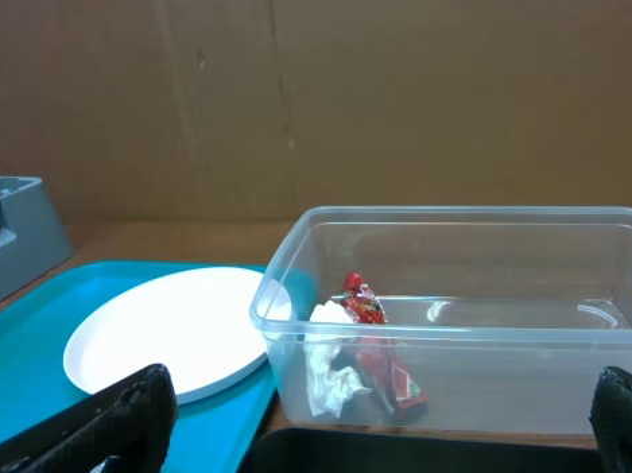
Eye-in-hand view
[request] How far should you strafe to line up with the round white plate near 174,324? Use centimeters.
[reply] 19.7 centimeters left
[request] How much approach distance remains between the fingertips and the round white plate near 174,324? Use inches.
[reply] 10.4 inches
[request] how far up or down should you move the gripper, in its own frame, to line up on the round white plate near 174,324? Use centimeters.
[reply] 18.1 centimeters down
